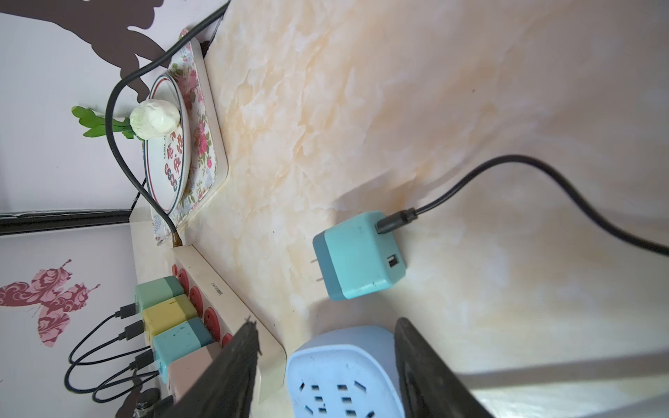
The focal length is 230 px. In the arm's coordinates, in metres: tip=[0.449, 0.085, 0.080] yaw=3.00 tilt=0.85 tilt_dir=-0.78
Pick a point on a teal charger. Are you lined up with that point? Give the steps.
Teal charger: at (358, 254)
Where the gripper would land, going straight down: (401, 288)
Gap right in the image ≈ -0.014 m
Gap up in the image ≈ 0.022 m
Image right, in the arm's axes = (cos(yaw), sin(yaw)) = (cos(3.00), sin(3.00)) = (-0.990, 0.141)
Image up, in the arm's axes = (-sin(yaw), cos(yaw)) = (-0.141, -0.990)
Move = gap right * image right + gap up * image up = -0.014 * (-0.990, 0.141) + 0.022 * (-0.141, -0.990) = (0.011, -0.024) m
New position = tip + move = (0.449, 0.085) + (0.011, -0.024) = (0.460, 0.061) m
Length of the move = sqrt(0.011^2 + (-0.024)^2) = 0.026 m
Lined up (within 0.02 m)? 0.026 >= 0.02, so no
